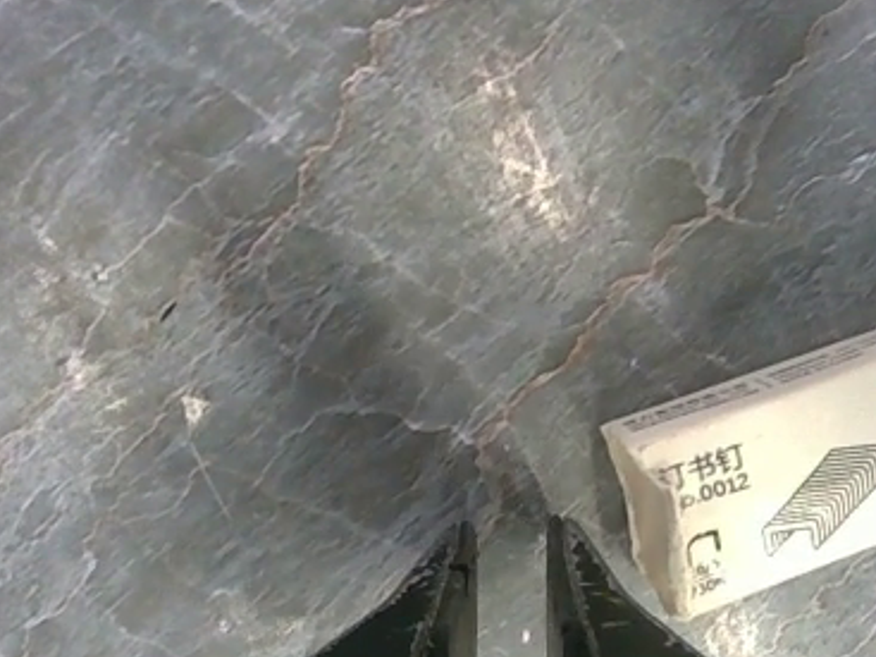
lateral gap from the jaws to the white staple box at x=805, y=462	right 0.045 m
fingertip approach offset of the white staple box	0.006 m
